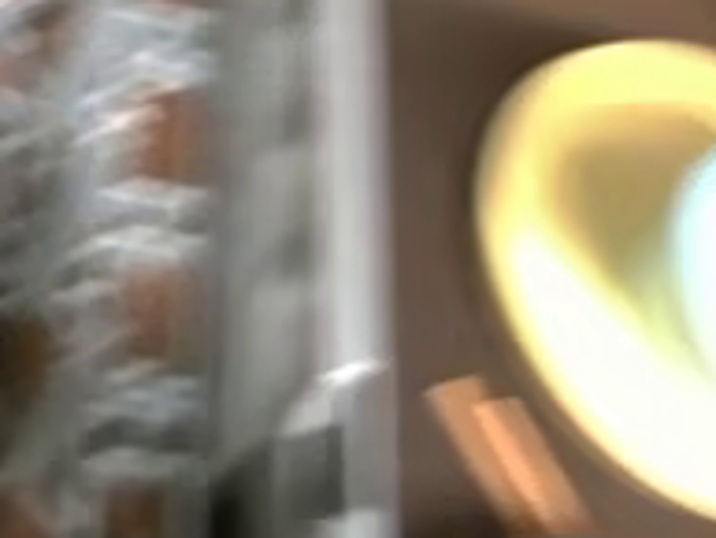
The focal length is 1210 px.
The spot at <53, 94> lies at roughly 35.1 centimetres from the camera.
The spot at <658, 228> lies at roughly 43.5 centimetres from the camera.
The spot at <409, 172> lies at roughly 41.1 centimetres from the camera.
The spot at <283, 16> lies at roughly 33.5 centimetres from the camera.
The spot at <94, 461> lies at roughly 31.4 centimetres from the camera.
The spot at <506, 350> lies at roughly 39.4 centimetres from the camera.
